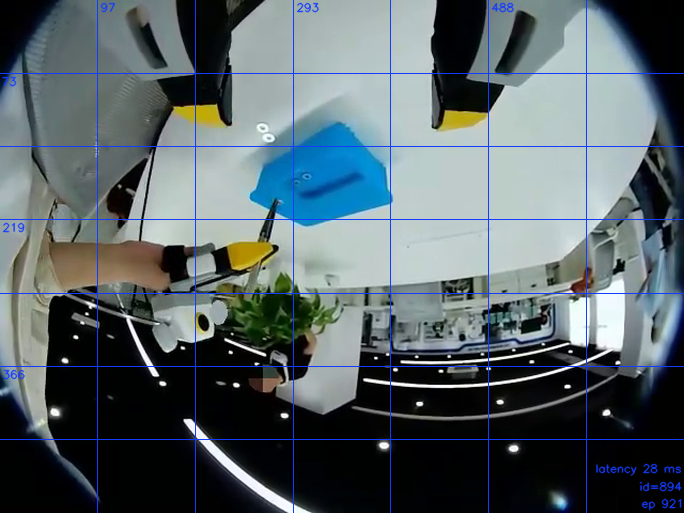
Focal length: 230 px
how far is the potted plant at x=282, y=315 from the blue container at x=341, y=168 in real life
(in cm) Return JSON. {"value_cm": 53.2}
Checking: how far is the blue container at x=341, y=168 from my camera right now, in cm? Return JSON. {"value_cm": 30.9}
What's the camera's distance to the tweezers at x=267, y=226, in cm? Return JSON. {"value_cm": 24.6}
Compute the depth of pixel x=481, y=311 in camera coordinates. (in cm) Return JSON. {"value_cm": 379.2}
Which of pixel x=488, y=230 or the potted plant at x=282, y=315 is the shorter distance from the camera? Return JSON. {"value": "pixel x=488, y=230"}
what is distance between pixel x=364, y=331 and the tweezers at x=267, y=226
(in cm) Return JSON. {"value_cm": 526.5}
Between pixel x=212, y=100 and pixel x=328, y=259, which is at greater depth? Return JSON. {"value": "pixel x=328, y=259"}
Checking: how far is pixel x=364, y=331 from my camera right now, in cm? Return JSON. {"value_cm": 489.6}
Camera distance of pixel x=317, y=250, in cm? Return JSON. {"value_cm": 68.0}
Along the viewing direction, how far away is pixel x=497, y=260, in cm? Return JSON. {"value_cm": 65.3}
